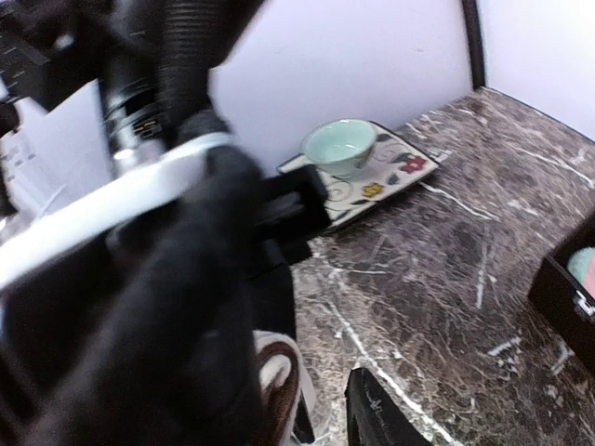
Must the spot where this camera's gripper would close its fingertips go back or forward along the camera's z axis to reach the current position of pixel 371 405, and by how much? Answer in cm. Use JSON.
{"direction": "back", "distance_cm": 2.2}

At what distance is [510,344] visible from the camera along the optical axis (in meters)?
0.25

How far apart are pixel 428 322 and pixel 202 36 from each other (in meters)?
0.33

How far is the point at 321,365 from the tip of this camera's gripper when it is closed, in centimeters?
25.1

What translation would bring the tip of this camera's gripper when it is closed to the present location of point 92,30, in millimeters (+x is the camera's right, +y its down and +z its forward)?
(-88, -138, 12)

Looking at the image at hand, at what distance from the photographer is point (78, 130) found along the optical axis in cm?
44.2

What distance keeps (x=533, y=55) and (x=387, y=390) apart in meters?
0.62

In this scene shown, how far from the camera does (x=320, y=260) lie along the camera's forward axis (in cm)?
42.2

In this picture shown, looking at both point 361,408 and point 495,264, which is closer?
point 361,408

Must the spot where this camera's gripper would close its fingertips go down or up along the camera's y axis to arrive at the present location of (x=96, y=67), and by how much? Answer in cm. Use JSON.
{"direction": "up", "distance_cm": 12.9}

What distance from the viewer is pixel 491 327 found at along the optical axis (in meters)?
0.27

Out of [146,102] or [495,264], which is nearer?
[146,102]

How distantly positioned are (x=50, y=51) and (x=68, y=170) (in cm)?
47.8

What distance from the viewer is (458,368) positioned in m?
0.26

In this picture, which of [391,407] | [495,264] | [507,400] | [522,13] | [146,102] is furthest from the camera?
[522,13]

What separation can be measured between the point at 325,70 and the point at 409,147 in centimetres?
20.0

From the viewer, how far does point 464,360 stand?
0.863 ft

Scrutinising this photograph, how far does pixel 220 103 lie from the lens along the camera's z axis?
50.2 centimetres

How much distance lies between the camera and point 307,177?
10.8 centimetres

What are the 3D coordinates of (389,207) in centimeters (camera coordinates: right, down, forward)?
(14.4, -2.3, 44.2)

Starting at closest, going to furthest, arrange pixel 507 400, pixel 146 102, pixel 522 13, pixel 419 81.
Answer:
1. pixel 146 102
2. pixel 507 400
3. pixel 522 13
4. pixel 419 81

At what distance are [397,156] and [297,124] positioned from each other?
189 millimetres

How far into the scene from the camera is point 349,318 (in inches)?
13.75

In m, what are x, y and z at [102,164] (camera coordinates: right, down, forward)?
(-0.327, -0.103, 0.490)

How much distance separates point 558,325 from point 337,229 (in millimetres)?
313

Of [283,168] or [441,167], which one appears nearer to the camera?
[441,167]

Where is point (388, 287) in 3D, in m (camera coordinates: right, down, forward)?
(0.117, 0.075, 0.357)
